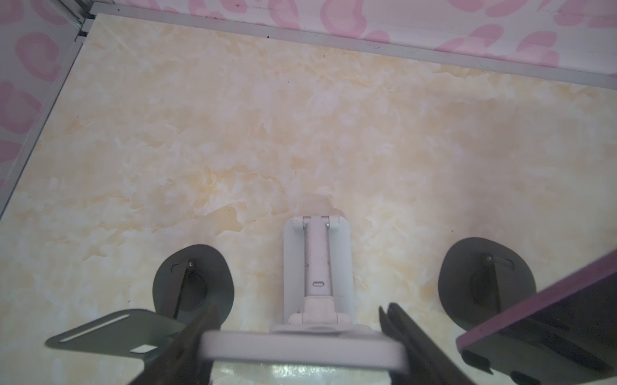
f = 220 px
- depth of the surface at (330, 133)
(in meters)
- Maybe 0.244 m.
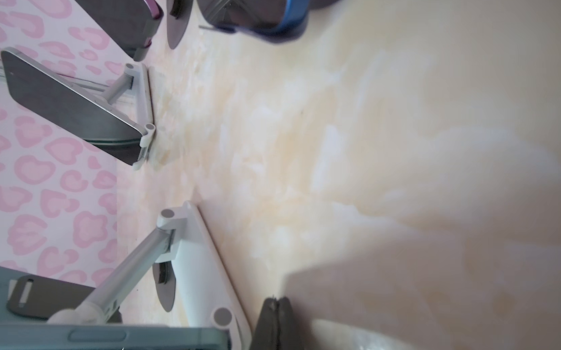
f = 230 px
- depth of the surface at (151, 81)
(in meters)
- Maybe 0.303 m.
